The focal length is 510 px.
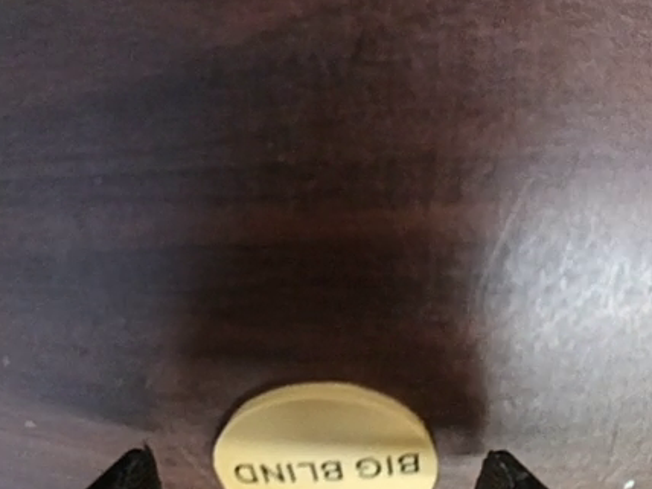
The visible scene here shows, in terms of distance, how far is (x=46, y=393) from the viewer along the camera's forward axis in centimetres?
10.5

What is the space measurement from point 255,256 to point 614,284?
2.57 inches

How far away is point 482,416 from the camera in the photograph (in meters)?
0.099

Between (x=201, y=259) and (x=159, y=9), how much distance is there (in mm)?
42

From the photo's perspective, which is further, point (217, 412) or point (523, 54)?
point (217, 412)

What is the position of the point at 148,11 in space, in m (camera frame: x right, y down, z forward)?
(-0.027, -0.035, 0.069)

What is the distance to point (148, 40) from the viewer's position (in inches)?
2.80

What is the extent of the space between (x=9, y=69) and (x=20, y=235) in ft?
0.105

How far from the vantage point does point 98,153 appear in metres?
0.079

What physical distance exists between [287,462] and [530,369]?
54 mm

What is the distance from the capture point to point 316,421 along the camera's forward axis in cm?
9.8

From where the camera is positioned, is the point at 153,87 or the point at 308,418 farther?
the point at 308,418

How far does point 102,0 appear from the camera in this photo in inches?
2.70

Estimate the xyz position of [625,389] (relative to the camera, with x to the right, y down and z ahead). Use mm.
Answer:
(64, 32, 95)

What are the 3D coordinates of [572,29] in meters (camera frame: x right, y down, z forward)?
(0.037, -0.032, 0.067)

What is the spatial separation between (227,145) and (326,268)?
0.026 metres

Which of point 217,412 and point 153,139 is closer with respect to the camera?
point 153,139

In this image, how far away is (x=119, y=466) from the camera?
0.273 feet

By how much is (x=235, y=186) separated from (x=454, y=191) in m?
0.035

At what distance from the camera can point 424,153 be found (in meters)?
0.077

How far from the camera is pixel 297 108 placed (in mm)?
75
